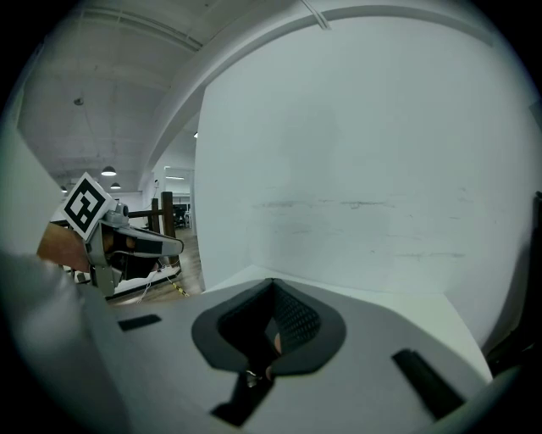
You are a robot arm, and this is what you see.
(1) please estimate depth for pixel (187, 286)
(Unit: millimeters)
Solution: In camera coordinates, pixel (187, 286) has a depth of 1236 mm.
(2) camera to pixel (323, 190) distance pls
(Unit: millimeters)
Solution: Pixel (323, 190) lies at roughly 396 mm from the camera.
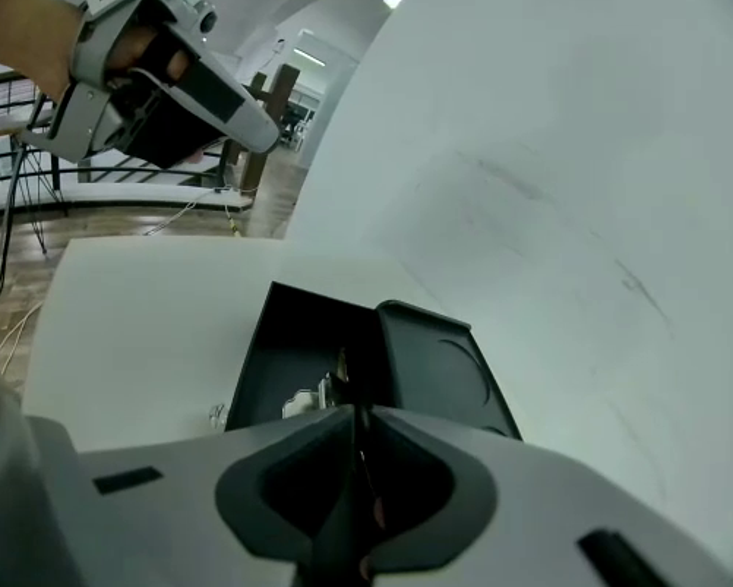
(3) please estimate depth for pixel (271, 352)
(Unit: millimeters)
Solution: In camera coordinates, pixel (271, 352) has a depth of 208 mm.
(4) camera to pixel (224, 230) distance pls
(Unit: millimeters)
Solution: Pixel (224, 230) lies at roughly 1306 mm from the camera.
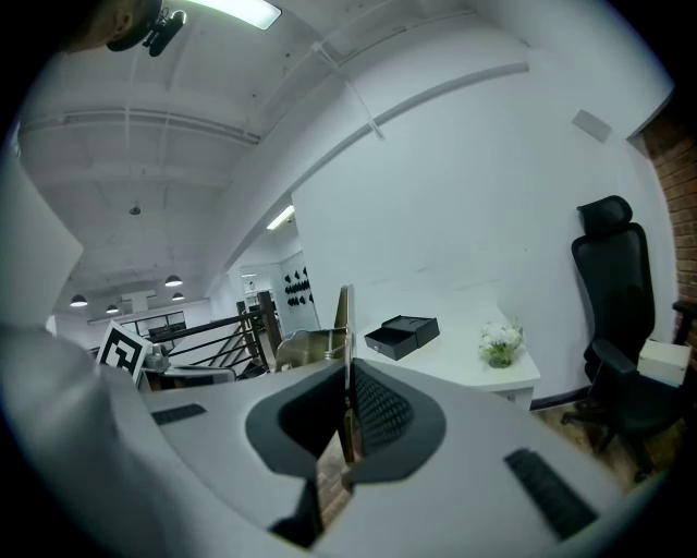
(5) please estimate depth for pixel (281, 132)
(Unit: millimeters)
Solution: In camera coordinates, pixel (281, 132) has a depth of 1523 mm.
(6) camera to pixel (204, 337) distance pls
(Unit: millimeters)
Solution: Pixel (204, 337) lies at roughly 3507 mm from the camera.
